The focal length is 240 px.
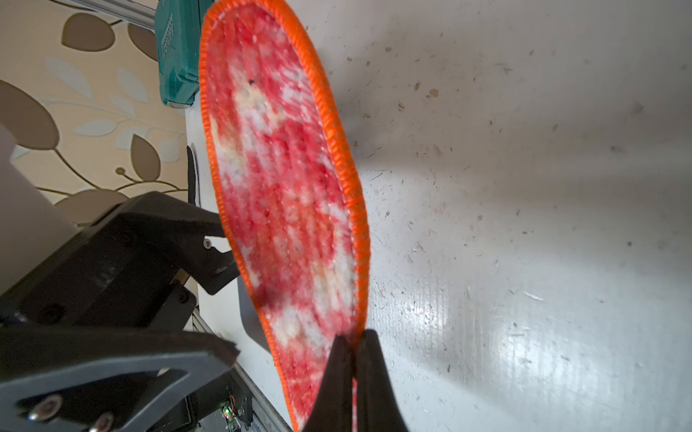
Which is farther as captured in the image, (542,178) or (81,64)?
(81,64)

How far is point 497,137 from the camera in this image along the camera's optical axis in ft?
0.455

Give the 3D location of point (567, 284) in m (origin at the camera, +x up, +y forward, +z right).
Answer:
(-0.035, 0.123, 0.109)

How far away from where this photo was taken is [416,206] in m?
0.177

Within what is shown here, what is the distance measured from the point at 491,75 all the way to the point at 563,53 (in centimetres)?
3.1

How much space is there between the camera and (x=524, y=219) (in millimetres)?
133

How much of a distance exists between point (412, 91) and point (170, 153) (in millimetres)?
741

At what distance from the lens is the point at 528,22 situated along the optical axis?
125mm

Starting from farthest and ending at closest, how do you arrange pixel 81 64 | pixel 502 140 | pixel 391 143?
pixel 81 64, pixel 391 143, pixel 502 140

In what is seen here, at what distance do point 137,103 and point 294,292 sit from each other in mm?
776

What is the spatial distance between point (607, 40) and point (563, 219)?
0.250 feet

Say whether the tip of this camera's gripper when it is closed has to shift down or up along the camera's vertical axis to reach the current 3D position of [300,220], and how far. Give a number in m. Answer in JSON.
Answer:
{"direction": "up", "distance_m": 0.047}

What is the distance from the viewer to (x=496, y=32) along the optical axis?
0.444 ft

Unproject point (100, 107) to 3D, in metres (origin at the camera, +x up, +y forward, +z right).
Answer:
(0.228, 0.570, -0.592)

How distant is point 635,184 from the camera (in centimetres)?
10.5

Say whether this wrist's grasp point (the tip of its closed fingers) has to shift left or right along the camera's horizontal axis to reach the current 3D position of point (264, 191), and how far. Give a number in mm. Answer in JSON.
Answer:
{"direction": "left", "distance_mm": 44}

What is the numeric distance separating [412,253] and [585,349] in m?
0.100

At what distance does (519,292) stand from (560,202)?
5.1cm

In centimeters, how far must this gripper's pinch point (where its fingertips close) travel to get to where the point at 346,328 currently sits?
1.1

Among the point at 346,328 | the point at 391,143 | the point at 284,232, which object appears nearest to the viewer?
the point at 346,328

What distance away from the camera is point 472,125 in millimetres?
147

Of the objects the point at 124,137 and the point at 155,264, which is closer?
the point at 155,264

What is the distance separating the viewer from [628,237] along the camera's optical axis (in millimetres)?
107

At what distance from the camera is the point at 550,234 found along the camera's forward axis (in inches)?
4.96

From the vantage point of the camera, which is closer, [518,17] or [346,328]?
[346,328]

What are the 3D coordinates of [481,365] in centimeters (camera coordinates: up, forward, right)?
(-9.2, 15.5, 8.3)

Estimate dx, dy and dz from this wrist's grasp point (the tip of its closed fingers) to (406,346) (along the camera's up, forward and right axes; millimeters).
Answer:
(-50, 98, 43)
